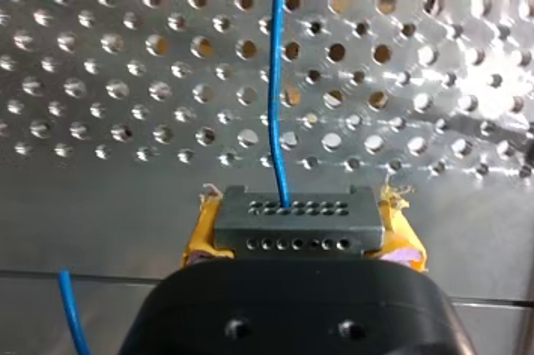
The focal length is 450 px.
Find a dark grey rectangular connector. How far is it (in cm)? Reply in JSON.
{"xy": [330, 223], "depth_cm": 11.8}
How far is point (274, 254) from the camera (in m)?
0.120
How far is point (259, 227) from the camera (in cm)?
11.7
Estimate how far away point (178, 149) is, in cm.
21.8
